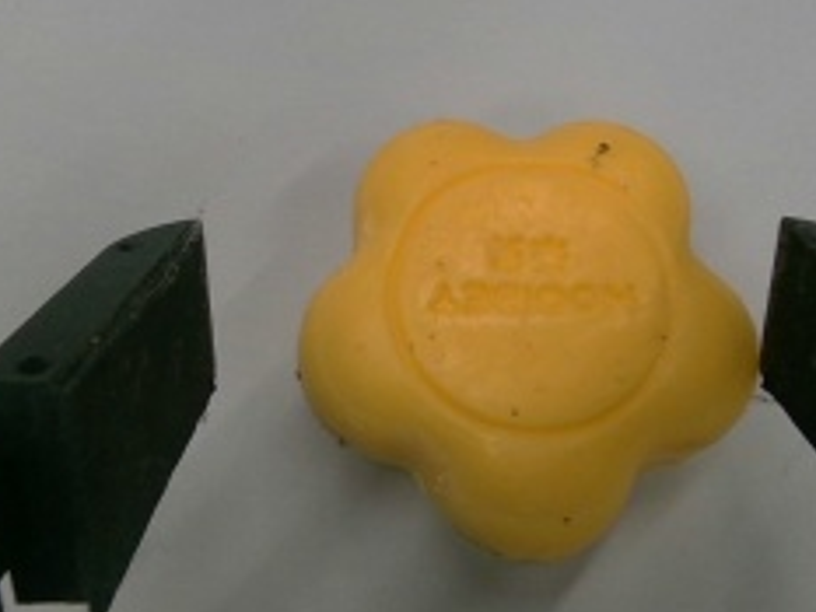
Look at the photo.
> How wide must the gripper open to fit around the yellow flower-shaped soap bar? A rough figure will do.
about 60 millimeters
